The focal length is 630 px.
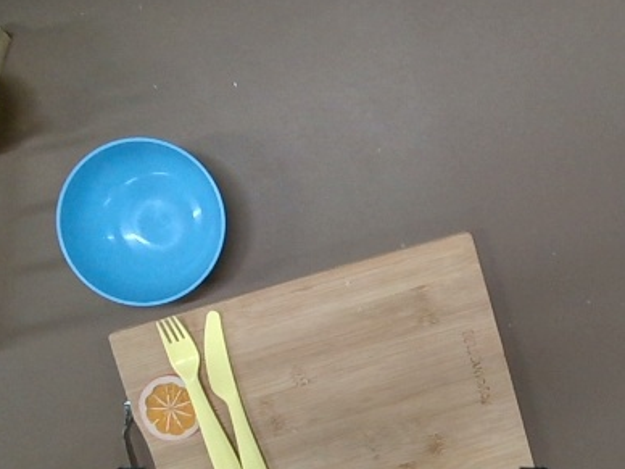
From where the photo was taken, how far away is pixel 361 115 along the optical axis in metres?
0.550

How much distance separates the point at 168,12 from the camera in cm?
55.9

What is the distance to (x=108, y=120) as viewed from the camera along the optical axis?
56.6 centimetres

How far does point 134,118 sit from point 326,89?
0.170m

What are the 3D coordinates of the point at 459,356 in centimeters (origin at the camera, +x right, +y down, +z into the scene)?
(13.0, 10.8, 53.7)

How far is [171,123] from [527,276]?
343 mm

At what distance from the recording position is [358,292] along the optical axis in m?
0.542

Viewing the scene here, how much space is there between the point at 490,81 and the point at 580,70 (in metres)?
0.081

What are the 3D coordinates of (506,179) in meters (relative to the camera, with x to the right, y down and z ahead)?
(0.173, -0.049, 0.542)

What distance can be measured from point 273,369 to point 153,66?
284 millimetres

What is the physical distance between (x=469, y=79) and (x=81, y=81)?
0.340m

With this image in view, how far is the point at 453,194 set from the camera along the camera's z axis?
1.791 ft

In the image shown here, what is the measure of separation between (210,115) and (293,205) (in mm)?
107

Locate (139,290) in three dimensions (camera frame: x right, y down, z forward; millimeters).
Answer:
(-142, 47, 531)

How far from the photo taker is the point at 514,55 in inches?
21.15

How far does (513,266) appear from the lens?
1.784 ft

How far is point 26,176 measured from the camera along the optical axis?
574 millimetres

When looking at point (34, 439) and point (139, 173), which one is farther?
point (34, 439)

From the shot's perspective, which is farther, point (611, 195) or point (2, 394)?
point (2, 394)

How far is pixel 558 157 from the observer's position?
21.16 inches
